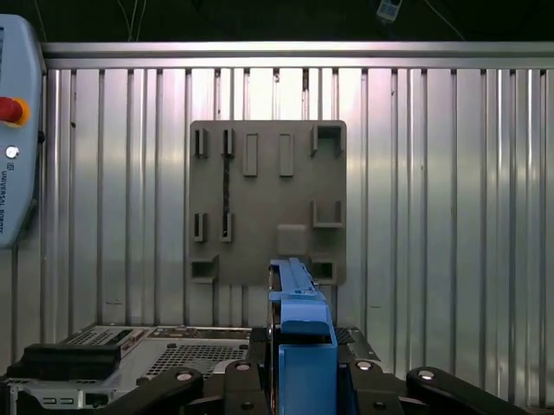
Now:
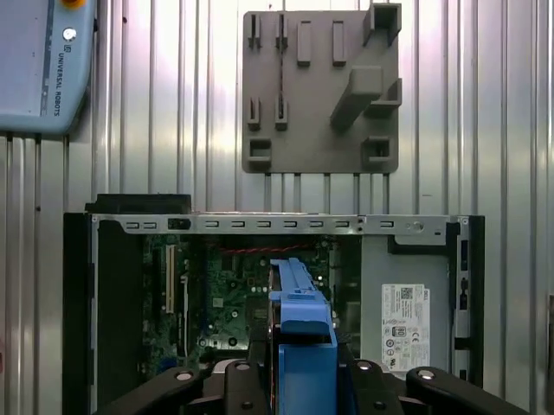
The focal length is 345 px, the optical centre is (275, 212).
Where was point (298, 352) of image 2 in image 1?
moved
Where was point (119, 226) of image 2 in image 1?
[36, 400]
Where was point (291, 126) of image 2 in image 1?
[238, 240]
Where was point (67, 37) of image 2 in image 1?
[10, 155]
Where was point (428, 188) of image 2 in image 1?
[376, 300]
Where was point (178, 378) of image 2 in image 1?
on the gripper
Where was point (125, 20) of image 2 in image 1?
[73, 125]
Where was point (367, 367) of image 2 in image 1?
on the gripper
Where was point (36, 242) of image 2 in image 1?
out of view
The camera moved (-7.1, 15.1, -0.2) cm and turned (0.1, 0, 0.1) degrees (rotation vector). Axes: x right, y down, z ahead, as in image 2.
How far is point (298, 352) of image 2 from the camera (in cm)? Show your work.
In image 1: it moved, so can't triangulate
Estimated depth ≈ 12.5 cm
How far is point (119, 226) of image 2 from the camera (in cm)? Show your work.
In image 1: (36, 400)
Lens distortion: small
With the camera's turn undone = (36, 400) rotated by (-0.1, 0, -0.1) degrees = (36, 401)
Shift in y = 401 − 226 = 175 px
Pixels from centre = 401 − 212 = 189 px
Depth = (focal length × move down − pixels from centre × move ahead) ÷ shift = (345 × 15.1 − 189 × (-0.2)) ÷ 175 = (5209.5 − (-37.8)) ÷ 175 = 5247.3 ÷ 175 = 30.0 cm
